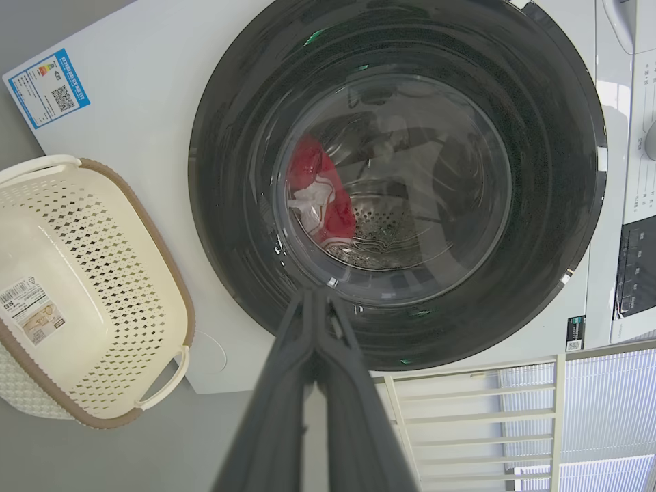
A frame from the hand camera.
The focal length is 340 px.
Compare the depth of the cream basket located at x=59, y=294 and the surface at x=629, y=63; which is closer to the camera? The surface at x=629, y=63
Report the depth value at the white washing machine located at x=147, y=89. 14.4 inches
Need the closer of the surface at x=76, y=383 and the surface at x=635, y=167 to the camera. The surface at x=635, y=167
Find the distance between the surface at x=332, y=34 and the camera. 11.8 inches
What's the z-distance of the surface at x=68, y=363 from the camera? 16.4 inches
